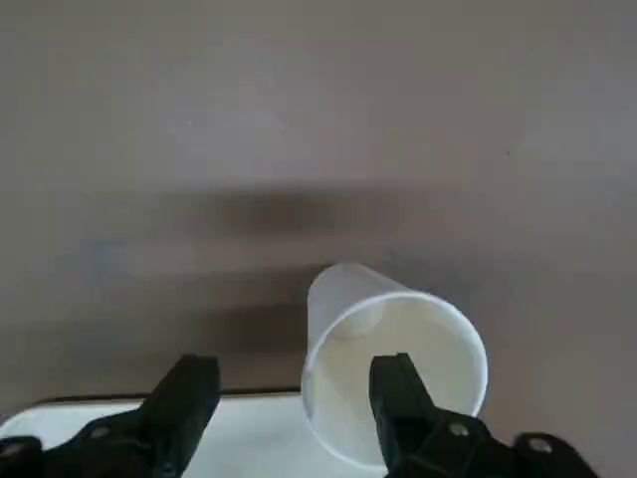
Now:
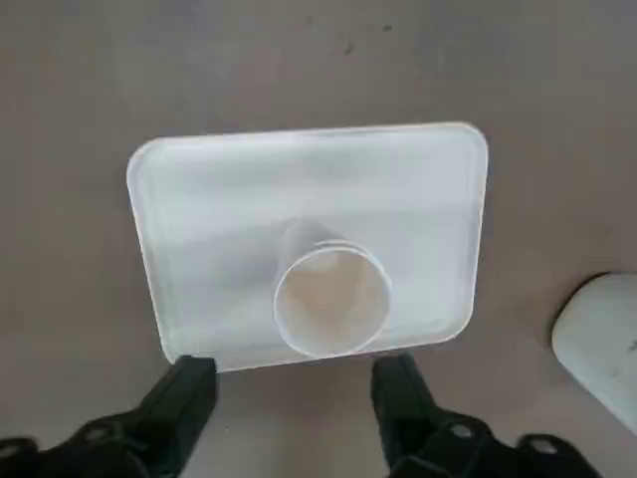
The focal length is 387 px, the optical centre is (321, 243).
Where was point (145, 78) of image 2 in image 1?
[31, 331]
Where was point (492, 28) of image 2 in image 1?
[464, 278]
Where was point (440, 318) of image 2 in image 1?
out of view
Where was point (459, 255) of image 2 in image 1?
out of view
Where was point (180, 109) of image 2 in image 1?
[73, 365]
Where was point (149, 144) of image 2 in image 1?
[27, 409]
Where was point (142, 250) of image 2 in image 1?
out of view
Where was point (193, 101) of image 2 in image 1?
[91, 357]
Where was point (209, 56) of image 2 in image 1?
[115, 308]
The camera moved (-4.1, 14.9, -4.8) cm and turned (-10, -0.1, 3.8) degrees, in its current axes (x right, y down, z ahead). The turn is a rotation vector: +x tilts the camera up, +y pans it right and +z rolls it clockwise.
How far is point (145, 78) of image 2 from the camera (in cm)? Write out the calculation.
In image 1: (31, 331)
Lens distortion: small
With the camera's turn undone = (31, 331) rotated by (10, 0.1, -3.8) degrees = (44, 280)
Shift in y = 280 - 78 = 202 px
Pixels from centre = 280 - 243 = 37 px
Depth = (focal length × move down - pixels from centre × move ahead) / shift = (387 × 14.9 - 37 × (-4.8)) / 202 = (5766.3 - (-177.6)) / 202 = 5943.9 / 202 = 29.4 cm
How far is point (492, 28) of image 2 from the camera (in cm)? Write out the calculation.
In image 1: (464, 278)
Lens distortion: small
With the camera's turn undone = (464, 278) rotated by (10, 0.1, -3.8) degrees = (465, 201)
Shift in y = 201 - 28 = 173 px
Pixels from centre = 201 - 243 = -42 px
Depth = (focal length × move down - pixels from centre × move ahead) / shift = (387 × 14.9 - (-42) × (-4.8)) / 173 = (5766.3 - 201.6) / 173 = 5564.7 / 173 = 32.2 cm
